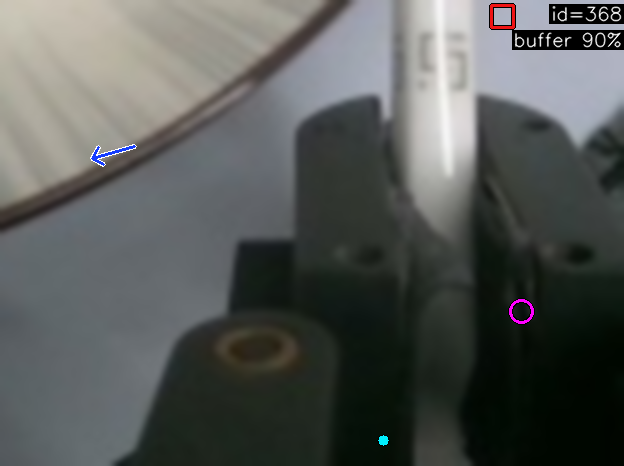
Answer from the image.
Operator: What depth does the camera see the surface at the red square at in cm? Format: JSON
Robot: {"value_cm": 13.8}
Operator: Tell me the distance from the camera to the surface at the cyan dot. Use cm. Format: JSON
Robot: {"value_cm": 7.9}
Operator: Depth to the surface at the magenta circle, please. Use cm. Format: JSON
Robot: {"value_cm": 7.8}
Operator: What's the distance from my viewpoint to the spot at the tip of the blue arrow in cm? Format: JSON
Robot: {"value_cm": 9.2}
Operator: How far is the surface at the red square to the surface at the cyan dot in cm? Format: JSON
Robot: {"value_cm": 7.7}
